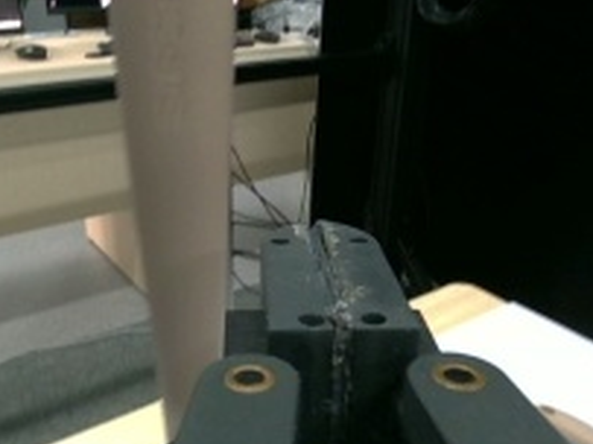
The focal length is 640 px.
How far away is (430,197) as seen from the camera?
162.1 cm

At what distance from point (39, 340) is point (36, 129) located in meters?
0.604

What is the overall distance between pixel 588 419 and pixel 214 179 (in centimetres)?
50.3

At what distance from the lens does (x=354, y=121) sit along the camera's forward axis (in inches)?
62.80

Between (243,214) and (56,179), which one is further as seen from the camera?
(243,214)

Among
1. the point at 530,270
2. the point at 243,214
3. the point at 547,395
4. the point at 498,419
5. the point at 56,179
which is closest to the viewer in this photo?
the point at 498,419

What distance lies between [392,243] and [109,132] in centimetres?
79.8

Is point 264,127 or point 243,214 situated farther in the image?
point 243,214

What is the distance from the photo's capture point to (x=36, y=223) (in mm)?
1631

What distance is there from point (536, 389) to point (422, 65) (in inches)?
41.20

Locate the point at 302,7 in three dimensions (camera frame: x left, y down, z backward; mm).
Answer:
(-16, -694, -2063)

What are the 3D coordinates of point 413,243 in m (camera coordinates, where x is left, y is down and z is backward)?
(-0.303, 0.058, -1.680)

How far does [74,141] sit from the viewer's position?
1.609 meters

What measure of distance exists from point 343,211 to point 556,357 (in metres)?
1.115

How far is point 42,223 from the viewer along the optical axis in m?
1.639

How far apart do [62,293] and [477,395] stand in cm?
208.5

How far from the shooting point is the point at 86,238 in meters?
2.362

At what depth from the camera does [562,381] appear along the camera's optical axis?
599 millimetres

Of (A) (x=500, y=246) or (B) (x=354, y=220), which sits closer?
(A) (x=500, y=246)

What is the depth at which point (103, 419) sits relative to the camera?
4.813ft

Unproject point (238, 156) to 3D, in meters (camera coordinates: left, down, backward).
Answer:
(0.180, -0.199, -1.927)

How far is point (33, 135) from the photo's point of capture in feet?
5.046

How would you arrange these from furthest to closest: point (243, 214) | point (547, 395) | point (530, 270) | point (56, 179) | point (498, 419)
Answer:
point (243, 214), point (56, 179), point (530, 270), point (547, 395), point (498, 419)
